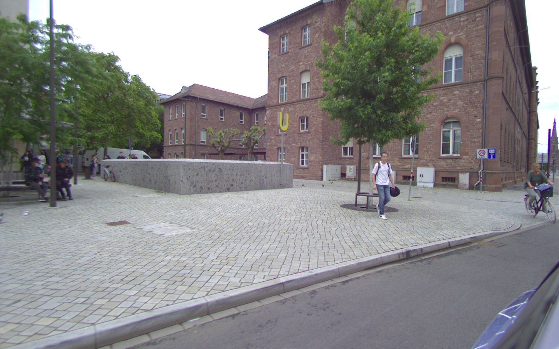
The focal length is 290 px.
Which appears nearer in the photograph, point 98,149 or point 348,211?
point 348,211

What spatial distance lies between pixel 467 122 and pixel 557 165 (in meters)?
40.8

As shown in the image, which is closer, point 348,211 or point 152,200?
point 348,211

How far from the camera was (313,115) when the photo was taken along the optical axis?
2574cm

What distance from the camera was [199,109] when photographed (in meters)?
47.5

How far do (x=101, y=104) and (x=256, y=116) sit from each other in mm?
33255

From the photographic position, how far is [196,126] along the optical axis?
47.1 m

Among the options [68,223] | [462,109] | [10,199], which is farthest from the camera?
[462,109]

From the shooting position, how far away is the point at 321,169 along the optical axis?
25.2 metres

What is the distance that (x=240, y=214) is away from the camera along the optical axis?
8505 millimetres

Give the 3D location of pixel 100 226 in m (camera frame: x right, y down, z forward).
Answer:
(-4.31, 1.30, 7.10)

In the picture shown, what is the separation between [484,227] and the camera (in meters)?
7.36

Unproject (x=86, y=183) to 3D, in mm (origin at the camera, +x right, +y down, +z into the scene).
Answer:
(-10937, 681, 16690)

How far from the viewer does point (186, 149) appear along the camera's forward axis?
4681 centimetres

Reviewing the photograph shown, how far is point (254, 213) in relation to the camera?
879cm

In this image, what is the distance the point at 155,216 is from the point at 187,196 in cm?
402

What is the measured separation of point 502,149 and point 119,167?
27085 mm

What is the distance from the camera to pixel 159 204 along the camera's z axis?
1010 centimetres

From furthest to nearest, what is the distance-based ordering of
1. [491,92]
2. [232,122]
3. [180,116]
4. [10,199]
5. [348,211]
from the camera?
[232,122] > [180,116] > [491,92] > [10,199] > [348,211]

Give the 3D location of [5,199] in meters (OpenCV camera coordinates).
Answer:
(-9.40, 0.94, 10.05)

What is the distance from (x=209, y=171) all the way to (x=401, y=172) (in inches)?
636

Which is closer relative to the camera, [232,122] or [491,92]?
[491,92]

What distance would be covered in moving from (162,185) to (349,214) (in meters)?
9.24
